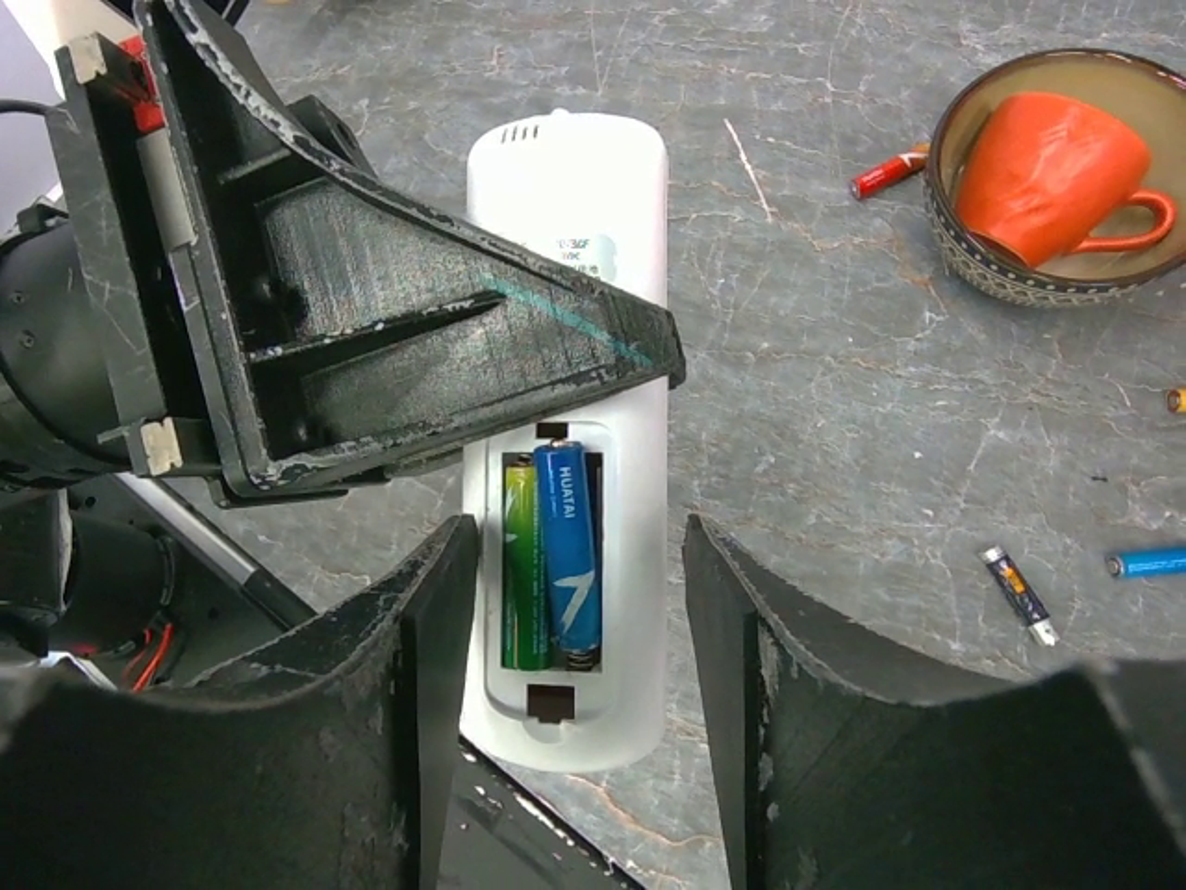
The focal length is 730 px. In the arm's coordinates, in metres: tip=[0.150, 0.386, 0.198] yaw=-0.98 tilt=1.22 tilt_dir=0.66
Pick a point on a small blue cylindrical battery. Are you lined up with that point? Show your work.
Small blue cylindrical battery: pixel (1142, 564)
Going straight down, the gripper lands at: (578, 534)
Error right in the picture: about 0.196 m
Error up in the picture: about 0.016 m (as if seen from straight overhead; perspective puts the point's pixel below the landing spot)
Picture right, in the arm's axes = (cos(yaw), sin(yaw)) = (cos(-0.98), sin(-0.98)) = (0.557, -0.830)
Picture up, in the arm's axes = (-sin(yaw), cos(yaw)) = (0.830, 0.557)
Move = error right * picture right + error up * picture up = 0.196 * (0.557, -0.830) + 0.016 * (0.830, 0.557) = (0.122, -0.154) m
Target = tip + move = (0.150, 0.386) + (0.122, -0.154) = (0.272, 0.232) m
Length of the move = sqrt(0.122^2 + (-0.154)^2) = 0.196 m
Lined up (within 0.02 m)? 0.196 >= 0.02, so no
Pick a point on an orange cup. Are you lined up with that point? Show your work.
Orange cup: pixel (1057, 162)
Going straight down, the gripper lands at: (578, 534)
Error right in the picture: about 0.171 m
Error up in the picture: about 0.166 m
Picture right, in the arm's axes = (cos(yaw), sin(yaw)) = (cos(-0.98), sin(-0.98)) = (0.557, -0.830)
Picture up, in the arm's axes = (-sin(yaw), cos(yaw)) = (0.830, 0.557)
Move = error right * picture right + error up * picture up = 0.171 * (0.557, -0.830) + 0.166 * (0.830, 0.557) = (0.233, -0.049) m
Target = tip + move = (0.150, 0.386) + (0.233, -0.049) = (0.383, 0.337) m
Length of the move = sqrt(0.233^2 + (-0.049)^2) = 0.238 m
Lined up (within 0.02 m)? 0.238 >= 0.02, so no
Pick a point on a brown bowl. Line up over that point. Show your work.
Brown bowl: pixel (1138, 91)
Going straight down, the gripper lands at: (578, 534)
Error right in the picture: about 0.213 m
Error up in the picture: about 0.203 m
Picture right, in the arm's axes = (cos(yaw), sin(yaw)) = (cos(-0.98), sin(-0.98)) = (0.557, -0.830)
Picture up, in the arm's axes = (-sin(yaw), cos(yaw)) = (0.830, 0.557)
Move = error right * picture right + error up * picture up = 0.213 * (0.557, -0.830) + 0.203 * (0.830, 0.557) = (0.287, -0.064) m
Target = tip + move = (0.150, 0.386) + (0.287, -0.064) = (0.437, 0.322) m
Length of the move = sqrt(0.287^2 + (-0.064)^2) = 0.294 m
Lined up before moving (within 0.02 m)? 0.294 >= 0.02, so no
